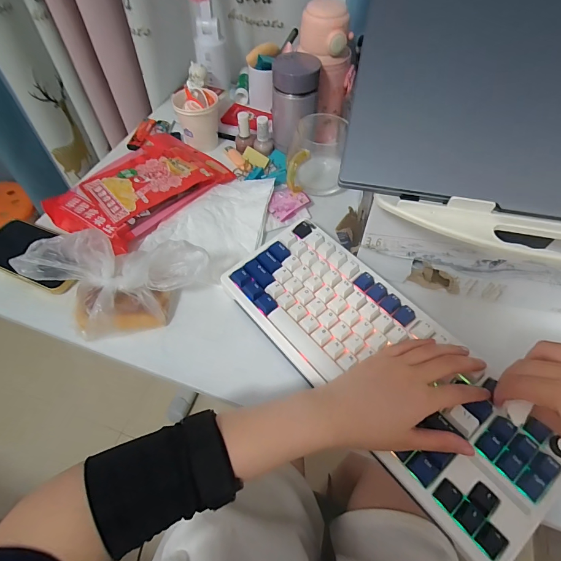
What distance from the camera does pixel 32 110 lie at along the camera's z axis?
0.727 metres

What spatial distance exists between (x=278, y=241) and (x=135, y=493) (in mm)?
290

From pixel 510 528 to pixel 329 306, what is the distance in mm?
235

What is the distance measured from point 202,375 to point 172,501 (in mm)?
138

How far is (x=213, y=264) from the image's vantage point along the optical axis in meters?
0.436

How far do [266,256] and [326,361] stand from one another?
0.147 metres

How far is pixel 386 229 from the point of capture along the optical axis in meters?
0.361

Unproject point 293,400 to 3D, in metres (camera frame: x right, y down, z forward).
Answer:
(0.011, 0.101, 0.287)

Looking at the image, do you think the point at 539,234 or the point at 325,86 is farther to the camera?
the point at 325,86

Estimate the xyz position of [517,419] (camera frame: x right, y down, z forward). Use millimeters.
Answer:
(184, 108, 266)

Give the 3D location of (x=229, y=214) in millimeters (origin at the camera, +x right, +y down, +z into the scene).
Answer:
(-73, -95, 491)

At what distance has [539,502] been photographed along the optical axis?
0.904 feet

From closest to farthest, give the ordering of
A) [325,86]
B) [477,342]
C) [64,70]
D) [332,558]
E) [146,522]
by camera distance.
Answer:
[146,522], [477,342], [332,558], [325,86], [64,70]

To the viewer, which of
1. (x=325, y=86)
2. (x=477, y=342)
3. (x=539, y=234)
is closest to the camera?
(x=539, y=234)

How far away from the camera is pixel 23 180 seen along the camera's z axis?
1022 mm

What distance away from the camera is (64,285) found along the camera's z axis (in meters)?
0.418

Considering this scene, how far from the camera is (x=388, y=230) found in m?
0.362

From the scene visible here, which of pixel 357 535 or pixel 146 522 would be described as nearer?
pixel 146 522

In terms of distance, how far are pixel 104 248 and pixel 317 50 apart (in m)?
0.406

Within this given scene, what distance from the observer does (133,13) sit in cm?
54.2

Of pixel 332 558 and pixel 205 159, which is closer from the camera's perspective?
pixel 332 558

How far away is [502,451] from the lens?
0.295 meters

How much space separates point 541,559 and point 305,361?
41.81 inches
